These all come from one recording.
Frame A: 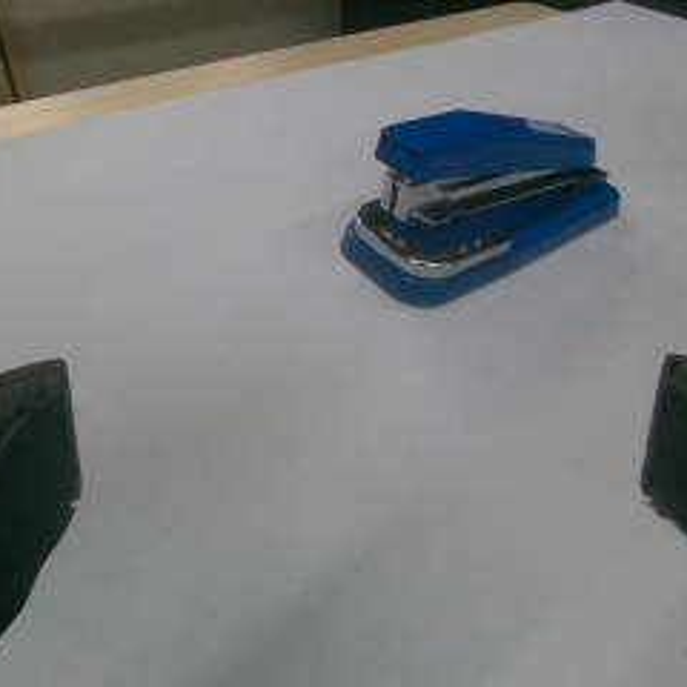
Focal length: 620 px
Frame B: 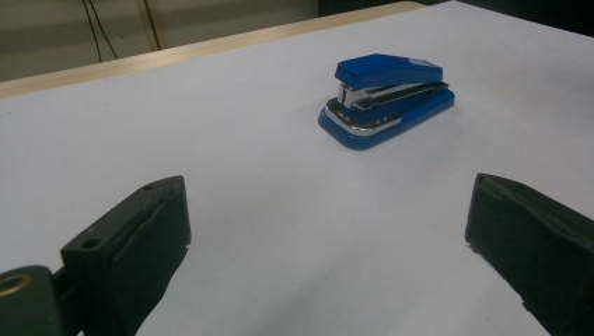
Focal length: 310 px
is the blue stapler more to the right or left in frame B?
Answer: Right
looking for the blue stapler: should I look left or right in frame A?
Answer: Right
